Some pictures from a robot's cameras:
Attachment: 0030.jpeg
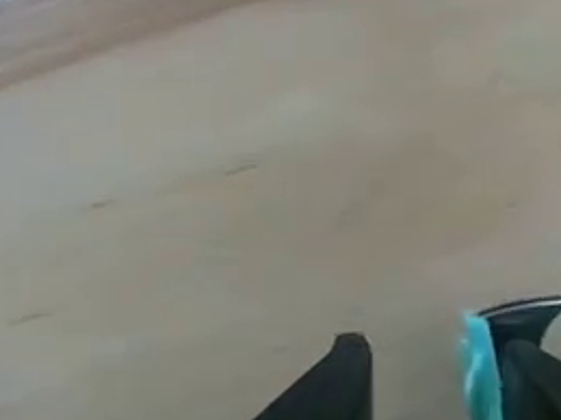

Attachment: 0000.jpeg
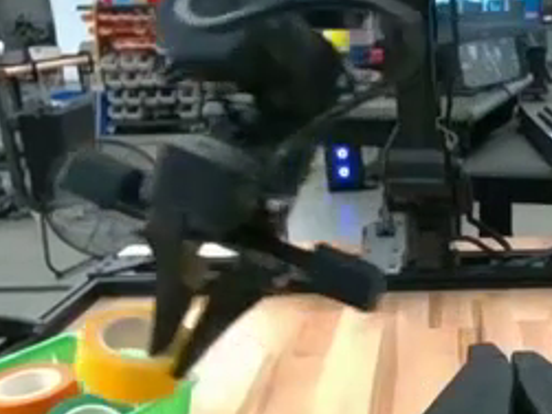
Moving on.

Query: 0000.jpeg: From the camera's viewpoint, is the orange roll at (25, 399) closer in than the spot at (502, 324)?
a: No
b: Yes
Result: b
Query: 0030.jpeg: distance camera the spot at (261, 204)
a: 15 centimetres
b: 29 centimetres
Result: a
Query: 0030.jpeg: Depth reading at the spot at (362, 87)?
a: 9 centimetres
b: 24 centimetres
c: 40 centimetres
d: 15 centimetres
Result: d
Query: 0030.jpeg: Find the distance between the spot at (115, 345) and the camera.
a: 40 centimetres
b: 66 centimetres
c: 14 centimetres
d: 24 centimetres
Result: c
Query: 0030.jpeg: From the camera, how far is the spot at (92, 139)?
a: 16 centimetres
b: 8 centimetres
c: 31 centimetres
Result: a
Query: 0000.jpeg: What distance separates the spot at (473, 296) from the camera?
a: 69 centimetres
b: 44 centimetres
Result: a
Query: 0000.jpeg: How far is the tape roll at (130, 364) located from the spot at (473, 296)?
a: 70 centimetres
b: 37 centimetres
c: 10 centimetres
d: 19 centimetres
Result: b
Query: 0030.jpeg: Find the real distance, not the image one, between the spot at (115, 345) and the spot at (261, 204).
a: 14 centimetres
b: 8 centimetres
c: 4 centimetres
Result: c
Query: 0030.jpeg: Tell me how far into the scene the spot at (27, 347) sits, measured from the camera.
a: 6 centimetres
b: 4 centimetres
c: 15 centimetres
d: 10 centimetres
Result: c
